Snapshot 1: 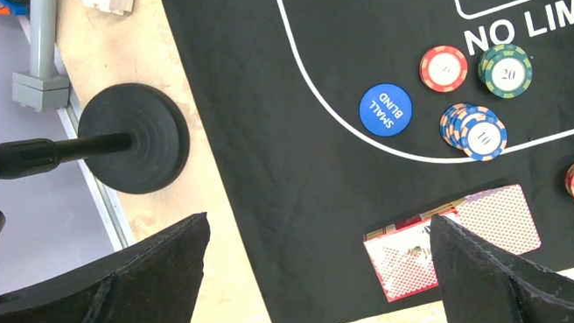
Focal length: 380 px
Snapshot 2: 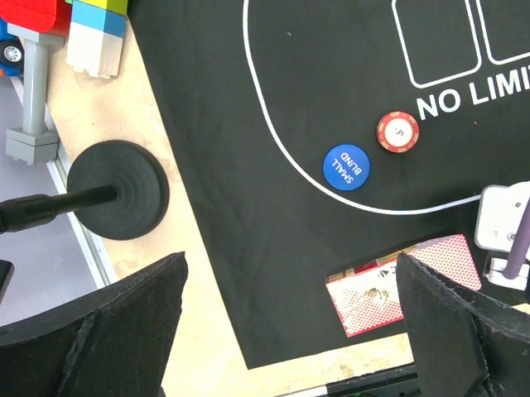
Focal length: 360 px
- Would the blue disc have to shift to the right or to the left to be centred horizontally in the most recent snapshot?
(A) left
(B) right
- (A) left
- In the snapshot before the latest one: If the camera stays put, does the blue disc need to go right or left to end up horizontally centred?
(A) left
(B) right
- (A) left
